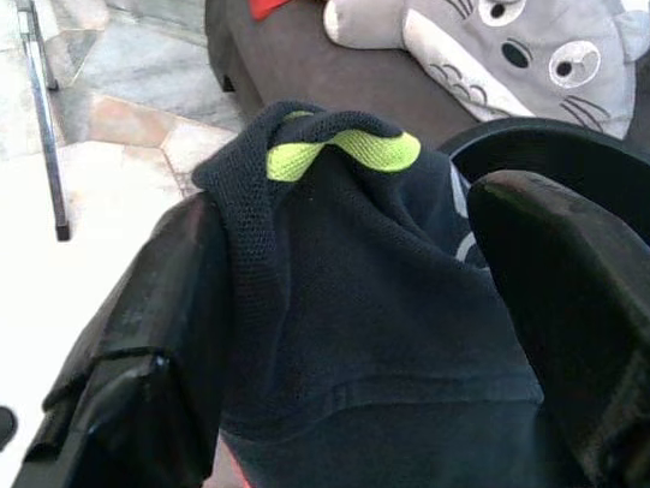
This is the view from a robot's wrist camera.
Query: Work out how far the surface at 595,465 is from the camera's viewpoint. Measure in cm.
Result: approximately 6.6 cm
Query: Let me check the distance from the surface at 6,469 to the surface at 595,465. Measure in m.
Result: approximately 0.869 m
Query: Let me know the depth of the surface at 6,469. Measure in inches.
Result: approximately 27.8 in
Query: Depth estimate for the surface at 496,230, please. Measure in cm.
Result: approximately 9.4 cm
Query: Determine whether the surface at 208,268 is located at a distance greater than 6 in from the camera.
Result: no
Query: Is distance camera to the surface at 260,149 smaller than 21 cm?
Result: yes
